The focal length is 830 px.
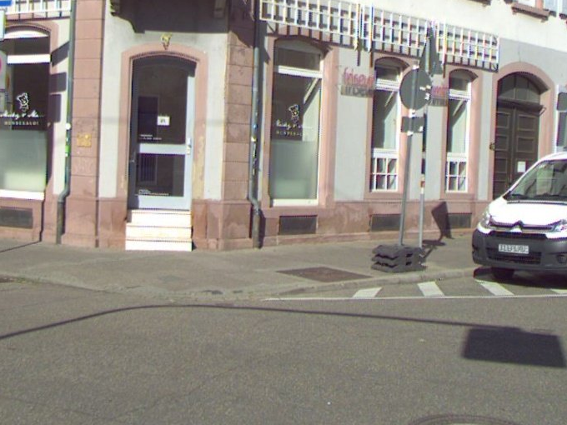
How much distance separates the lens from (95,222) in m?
12.9

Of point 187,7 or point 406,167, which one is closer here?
point 187,7

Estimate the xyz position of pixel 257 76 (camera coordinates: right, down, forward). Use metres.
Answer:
(-0.45, -2.16, 13.49)

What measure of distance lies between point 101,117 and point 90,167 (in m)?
0.78

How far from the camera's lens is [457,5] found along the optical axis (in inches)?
679

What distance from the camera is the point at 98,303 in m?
8.64

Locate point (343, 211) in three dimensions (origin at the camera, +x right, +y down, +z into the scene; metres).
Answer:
(1.06, -0.03, 15.29)

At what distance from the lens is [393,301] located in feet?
30.9

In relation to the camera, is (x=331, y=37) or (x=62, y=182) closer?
(x=62, y=182)

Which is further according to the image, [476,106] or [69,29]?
[476,106]

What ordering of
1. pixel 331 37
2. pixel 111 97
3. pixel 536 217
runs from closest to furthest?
pixel 536 217
pixel 111 97
pixel 331 37

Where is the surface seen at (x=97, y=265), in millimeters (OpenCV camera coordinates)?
(-2586, 700, 11341)

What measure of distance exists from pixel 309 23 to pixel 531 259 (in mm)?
5516

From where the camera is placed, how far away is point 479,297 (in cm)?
989

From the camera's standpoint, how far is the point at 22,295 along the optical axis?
895 centimetres

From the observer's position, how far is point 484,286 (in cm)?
1105

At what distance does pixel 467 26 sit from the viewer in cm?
1745

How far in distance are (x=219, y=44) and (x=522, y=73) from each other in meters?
9.28

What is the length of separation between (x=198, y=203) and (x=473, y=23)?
7.79 meters

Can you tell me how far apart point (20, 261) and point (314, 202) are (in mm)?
5692

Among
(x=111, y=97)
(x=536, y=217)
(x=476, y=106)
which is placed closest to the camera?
(x=536, y=217)

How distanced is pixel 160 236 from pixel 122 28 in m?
3.22

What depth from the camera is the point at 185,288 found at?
33.0 ft
